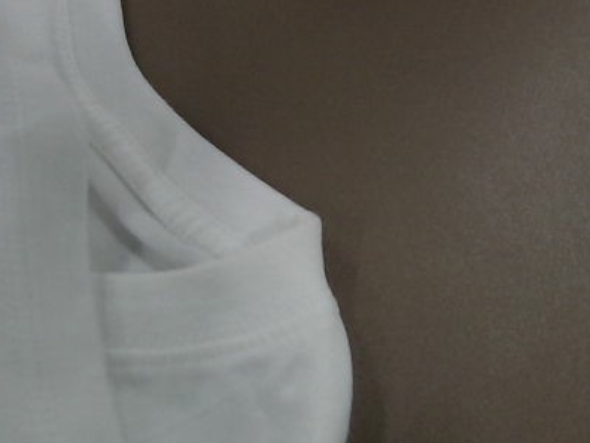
The distance from the camera to pixel <54, 398> is 16.4 cm.
Between pixel <189, 121> and pixel <578, 375>, the one closer to the camera is pixel <578, 375>.
Pixel <189, 121> and pixel <578, 375> sit about 12.6 cm from each other.
The distance between the lens and pixel <76, 257> is 17.8 cm.
Pixel <489, 260> is at a depth of 19.2 cm.
From where the picture was taken, pixel <411, 346> is about 18.1 cm away.
